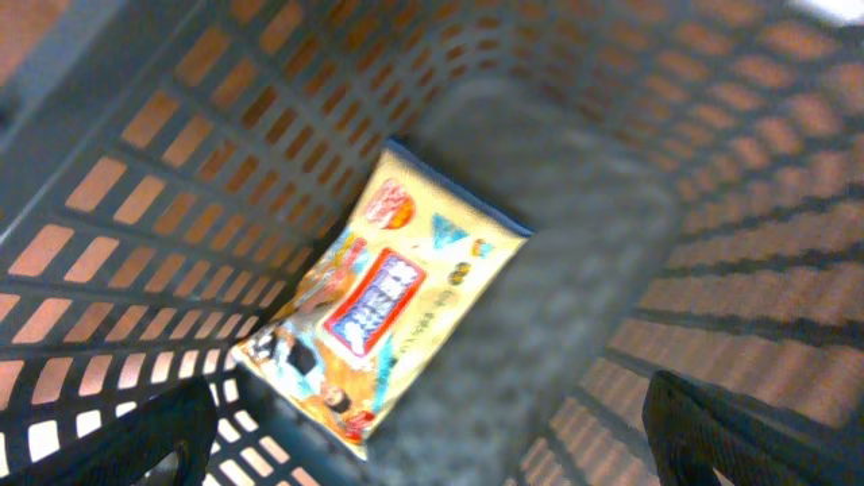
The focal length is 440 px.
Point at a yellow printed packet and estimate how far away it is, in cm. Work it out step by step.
Pixel: (348, 343)
Opposite edges: (296, 407), (459, 186)
Size in the image = √((459 − 296)² + (407 − 186)²) = 275 px
Actual size ≈ 21.1 cm
Distance = focal length × actual size ÷ size in the image = 440 × 21.1 ÷ 275 = 33.8 cm
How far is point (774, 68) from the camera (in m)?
0.212
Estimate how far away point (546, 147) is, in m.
0.371
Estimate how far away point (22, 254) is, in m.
0.180
